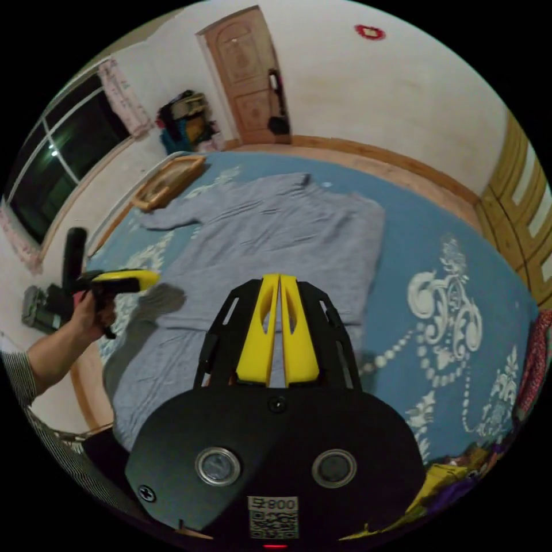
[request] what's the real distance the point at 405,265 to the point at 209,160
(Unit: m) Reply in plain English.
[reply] The direct distance between the point at 405,265 and the point at 209,160 works out to 1.150 m.
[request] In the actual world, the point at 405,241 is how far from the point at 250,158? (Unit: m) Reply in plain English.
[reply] A straight line from the point at 405,241 to the point at 250,158 would be 0.784 m long.
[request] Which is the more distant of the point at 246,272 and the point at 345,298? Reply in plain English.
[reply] Seen from the camera, of the point at 246,272 and the point at 345,298 the further one is the point at 246,272.
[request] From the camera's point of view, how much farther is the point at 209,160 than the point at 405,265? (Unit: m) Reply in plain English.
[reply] The difference in camera distance, the point at 209,160 minus the point at 405,265, is 0.492 m.
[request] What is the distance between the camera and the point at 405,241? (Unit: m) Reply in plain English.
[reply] The estimated depth of the point at 405,241 from the camera is 0.348 m.
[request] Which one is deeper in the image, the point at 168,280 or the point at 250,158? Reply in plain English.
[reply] Between the point at 250,158 and the point at 168,280, the greater distance from the camera belongs to the point at 250,158.
